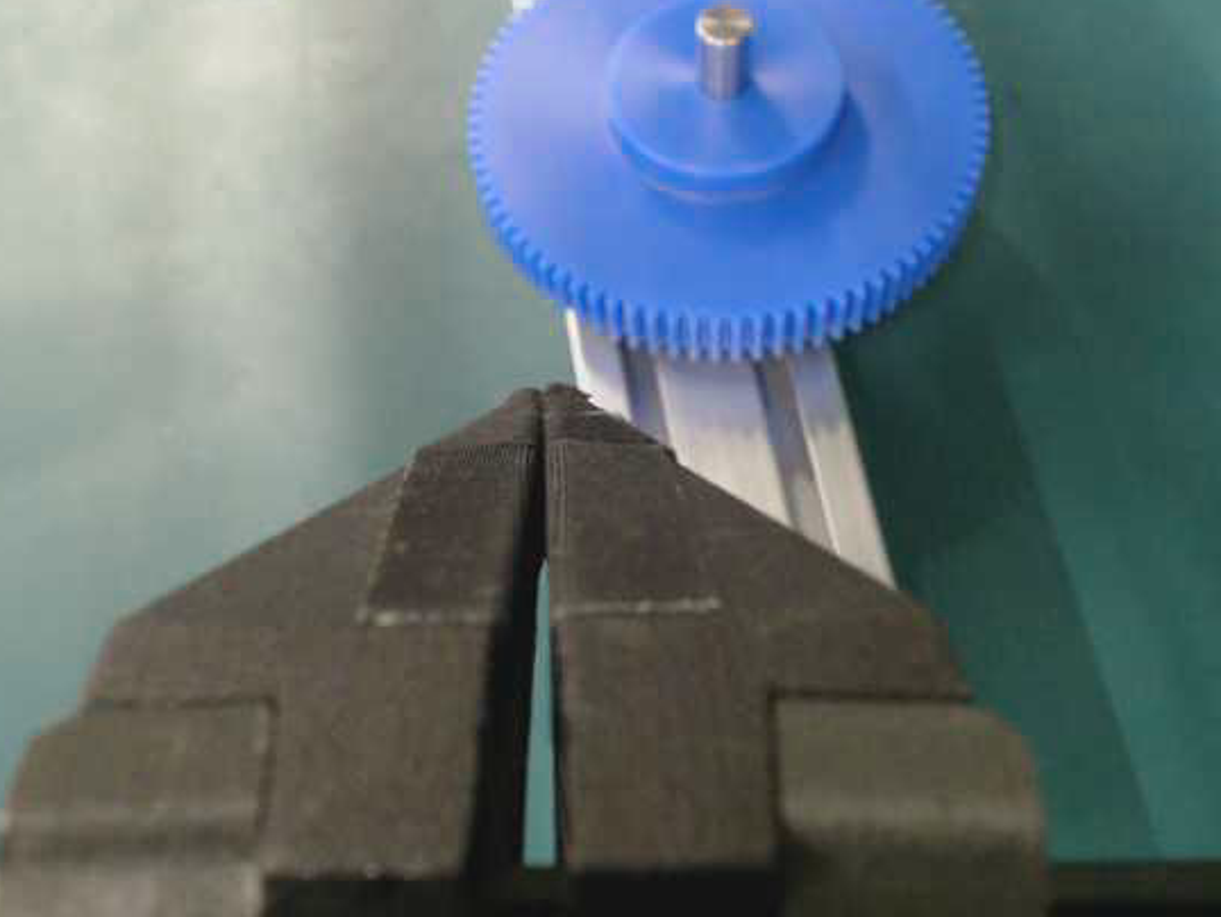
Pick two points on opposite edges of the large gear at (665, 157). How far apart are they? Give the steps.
Physical size: about 11.4 cm
Edges: (481, 194), (986, 93)
Size in the image = sqrt((986 - 481)^2 + (194 - 93)^2) = 515 px
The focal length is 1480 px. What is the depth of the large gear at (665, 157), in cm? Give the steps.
Distance = focal length * physical size / size in the image = 1480 * 11.4 / 515 = 32.8 cm
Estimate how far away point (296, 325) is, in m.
0.38
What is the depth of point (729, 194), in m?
0.32
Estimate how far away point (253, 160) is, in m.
0.41
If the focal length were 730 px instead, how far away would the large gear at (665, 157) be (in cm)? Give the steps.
Distance = focal length * physical size / size in the image = 730 * 11.4 / 515 = 16.2 cm
